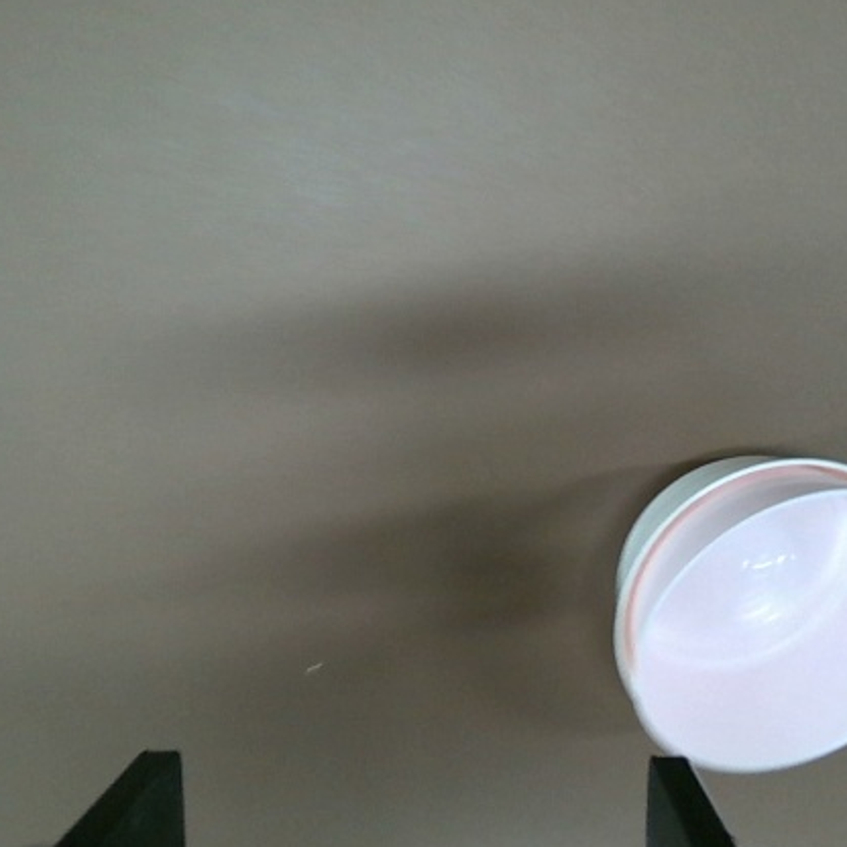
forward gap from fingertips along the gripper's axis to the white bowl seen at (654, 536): 13.0cm
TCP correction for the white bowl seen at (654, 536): 7.9cm right, 2.8cm up
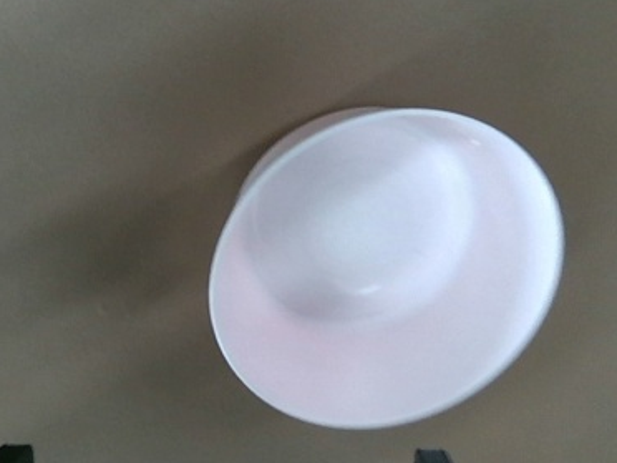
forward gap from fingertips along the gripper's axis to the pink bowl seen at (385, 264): 10.4cm
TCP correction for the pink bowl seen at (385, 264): 5.9cm right, 3.4cm up
